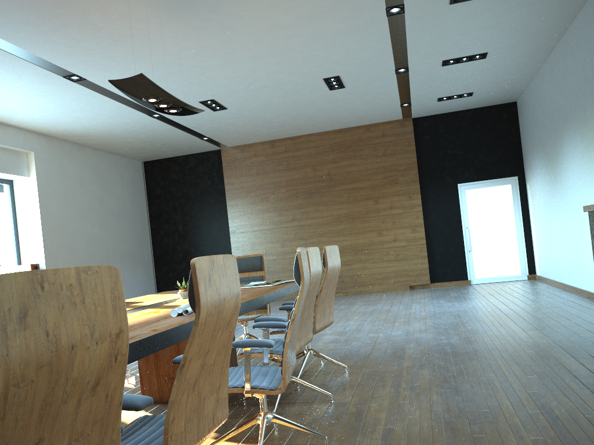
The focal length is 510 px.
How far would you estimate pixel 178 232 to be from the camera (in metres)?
12.5

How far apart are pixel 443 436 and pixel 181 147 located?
32.7ft

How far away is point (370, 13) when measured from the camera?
586 cm

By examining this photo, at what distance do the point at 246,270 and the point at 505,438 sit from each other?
4.00 metres

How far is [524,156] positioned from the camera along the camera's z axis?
10.5m

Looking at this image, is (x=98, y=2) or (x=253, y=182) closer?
(x=98, y=2)

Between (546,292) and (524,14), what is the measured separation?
171 inches

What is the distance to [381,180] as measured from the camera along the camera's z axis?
1124cm

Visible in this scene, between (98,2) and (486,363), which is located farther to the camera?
(98,2)

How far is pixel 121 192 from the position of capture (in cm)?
1166

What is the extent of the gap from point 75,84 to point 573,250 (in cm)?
766

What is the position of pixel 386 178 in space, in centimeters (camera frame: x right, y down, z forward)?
(196, -147, 1122)

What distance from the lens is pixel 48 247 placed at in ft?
30.2

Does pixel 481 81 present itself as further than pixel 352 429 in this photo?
Yes

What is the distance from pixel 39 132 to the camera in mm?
9192

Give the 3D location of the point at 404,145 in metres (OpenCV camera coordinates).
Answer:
(2.33, -2.18, 11.12)

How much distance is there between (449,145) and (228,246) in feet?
17.9

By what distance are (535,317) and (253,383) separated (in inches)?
182

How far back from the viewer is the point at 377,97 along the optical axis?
30.4 ft

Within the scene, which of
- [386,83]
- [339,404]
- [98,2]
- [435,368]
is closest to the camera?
[339,404]

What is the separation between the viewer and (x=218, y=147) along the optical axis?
1201 cm

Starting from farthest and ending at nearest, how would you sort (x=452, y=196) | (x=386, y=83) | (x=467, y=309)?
(x=452, y=196) → (x=386, y=83) → (x=467, y=309)

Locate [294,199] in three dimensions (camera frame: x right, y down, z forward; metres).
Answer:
(-0.06, -1.06, 11.71)
